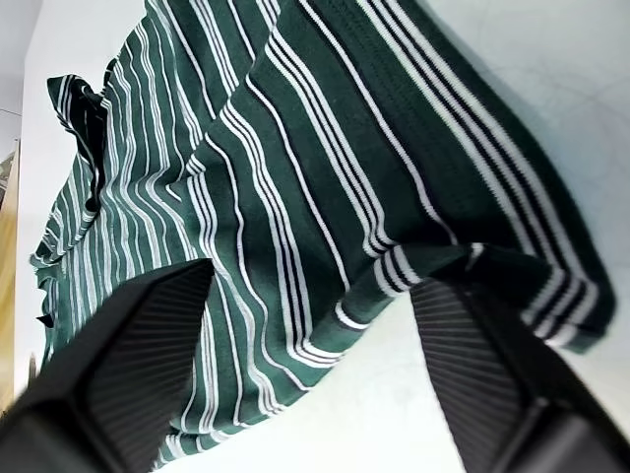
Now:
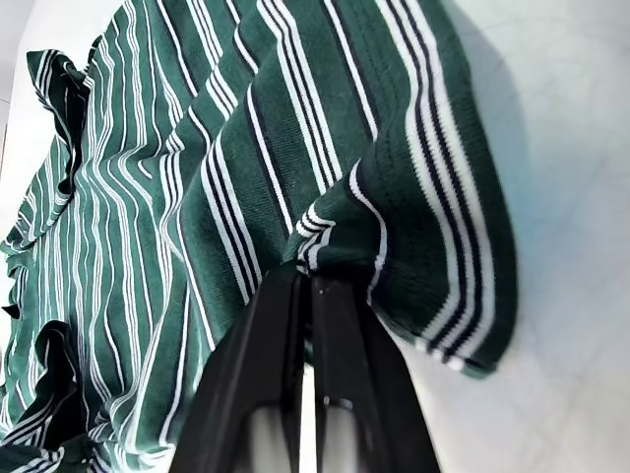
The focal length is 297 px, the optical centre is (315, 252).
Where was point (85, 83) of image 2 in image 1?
[102, 104]
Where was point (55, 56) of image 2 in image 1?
[73, 81]
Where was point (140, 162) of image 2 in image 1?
[168, 185]
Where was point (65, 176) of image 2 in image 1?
[90, 195]
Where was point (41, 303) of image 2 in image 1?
[75, 312]
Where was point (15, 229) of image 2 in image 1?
[43, 243]
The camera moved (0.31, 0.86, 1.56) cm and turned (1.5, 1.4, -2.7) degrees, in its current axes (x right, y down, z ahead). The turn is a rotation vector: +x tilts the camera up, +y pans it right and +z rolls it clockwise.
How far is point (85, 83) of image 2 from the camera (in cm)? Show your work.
In image 1: (102, 104)
Lens distortion: small
Corrected for the turn = (102, 104) rotated by (-1.5, -1.4, 2.7) degrees = (101, 101)
Disparity in y = 101 - 83 = 18 px
Pixels from centre = 101 - 252 = -151 px
Depth = (focal length · move down - pixels from centre · move ahead) / disparity = (297 · 0.86 - (-151) · 1.56) / 18 = (255.42 - (-235.56)) / 18 = 490.98 / 18 = 27.3 cm
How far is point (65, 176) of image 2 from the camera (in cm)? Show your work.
In image 1: (90, 195)
Lens distortion: small
Corrected for the turn = (90, 195) rotated by (-1.5, -1.4, 2.7) degrees = (82, 191)
Disparity in x = 82 - 65 = 17 px
Pixels from centre = 82 - 315 = -233 px
Depth = (focal length · move right - pixels from centre · move ahead) / disparity = (297 · 0.31 - (-233) · 1.56) / 17 = (92.07 - (-363.48)) / 17 = 455.55 / 17 = 26.8 cm
